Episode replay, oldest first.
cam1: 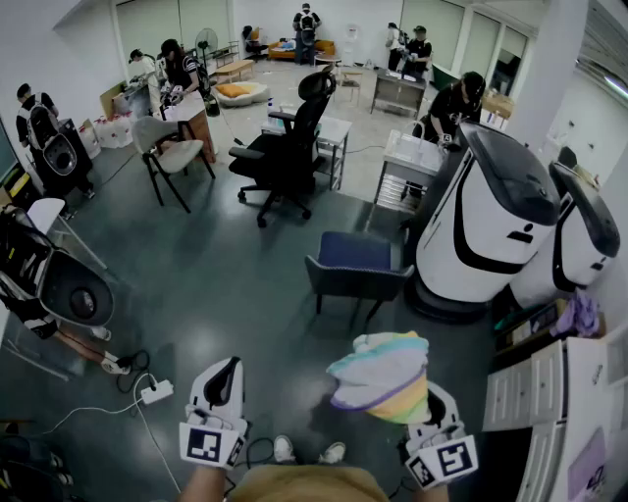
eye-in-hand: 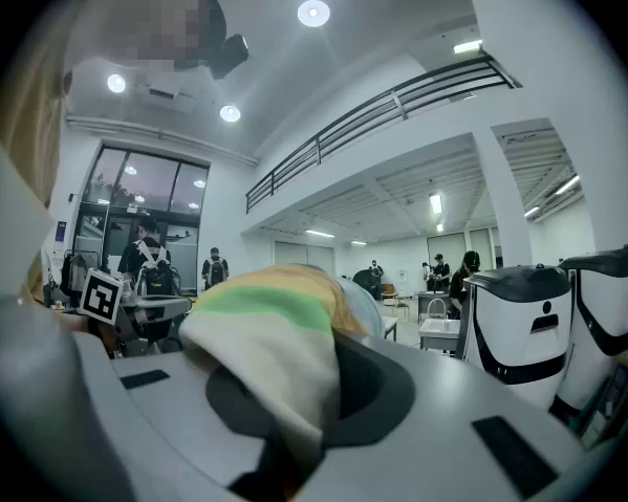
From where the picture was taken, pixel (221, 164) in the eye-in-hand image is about 4.48 m away.
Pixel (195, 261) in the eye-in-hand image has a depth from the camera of 4.03 m.
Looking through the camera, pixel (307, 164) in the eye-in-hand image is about 2.95 m away.
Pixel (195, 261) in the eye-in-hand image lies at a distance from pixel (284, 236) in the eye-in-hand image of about 3.11 m.
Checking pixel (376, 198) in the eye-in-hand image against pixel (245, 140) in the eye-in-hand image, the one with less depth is pixel (376, 198) in the eye-in-hand image.
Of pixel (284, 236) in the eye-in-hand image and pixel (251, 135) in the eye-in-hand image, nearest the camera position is pixel (251, 135) in the eye-in-hand image.
